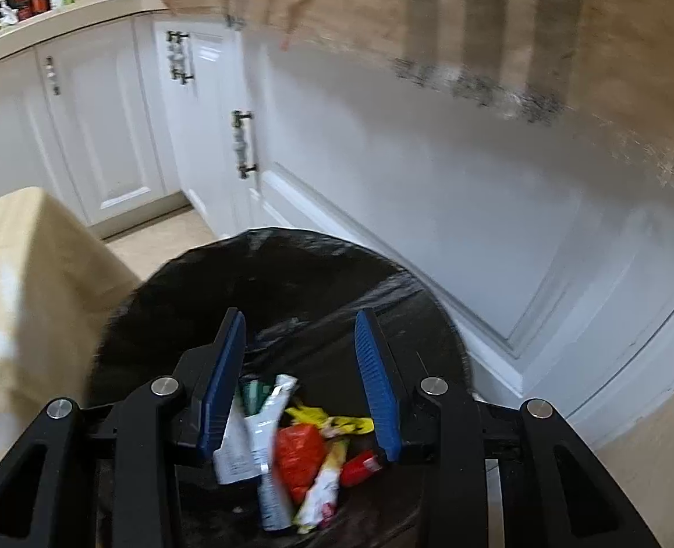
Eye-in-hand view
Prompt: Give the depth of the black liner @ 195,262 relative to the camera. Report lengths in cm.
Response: ~30.1 centimetres

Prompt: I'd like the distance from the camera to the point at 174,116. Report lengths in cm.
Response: ~85.1 centimetres

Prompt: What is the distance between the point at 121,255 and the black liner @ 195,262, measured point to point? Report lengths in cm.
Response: ~93.0 centimetres

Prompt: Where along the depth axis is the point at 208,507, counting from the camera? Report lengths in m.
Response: ~0.216 metres

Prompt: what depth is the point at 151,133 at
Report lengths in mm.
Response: ~946 millimetres

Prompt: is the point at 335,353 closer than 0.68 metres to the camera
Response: yes

